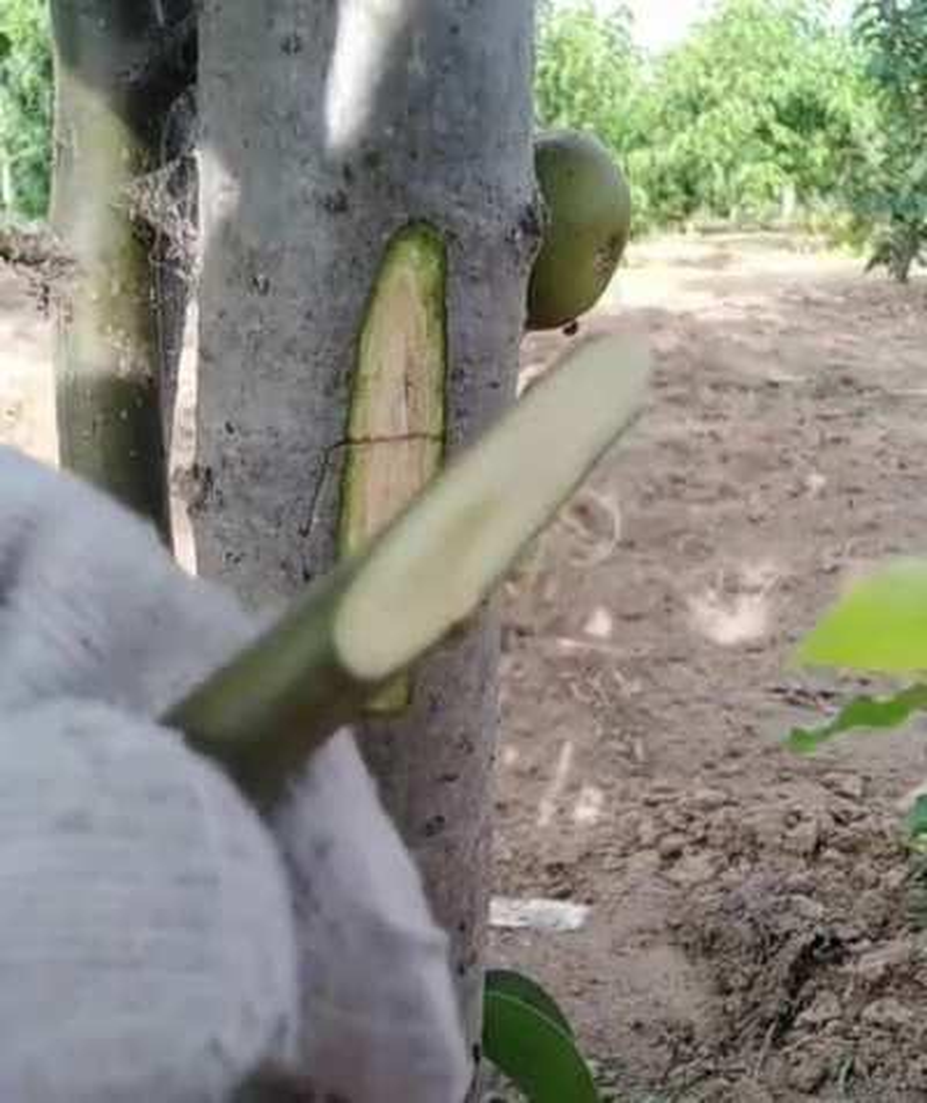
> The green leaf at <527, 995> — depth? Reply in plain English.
The z-distance from the camera to the green leaf at <527, 995> is 62 cm.
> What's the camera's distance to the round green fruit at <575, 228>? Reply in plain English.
Looking through the camera, the round green fruit at <575, 228> is about 61 cm away.
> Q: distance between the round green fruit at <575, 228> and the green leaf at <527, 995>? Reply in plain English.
From the round green fruit at <575, 228> to the green leaf at <527, 995> it is 17 cm.
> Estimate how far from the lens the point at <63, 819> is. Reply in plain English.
The depth of the point at <63, 819> is 33 cm.
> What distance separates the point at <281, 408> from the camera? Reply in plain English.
Looking through the camera, the point at <281, 408> is about 50 cm away.
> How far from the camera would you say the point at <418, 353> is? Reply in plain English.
The image puts the point at <418, 353> at a depth of 49 cm.
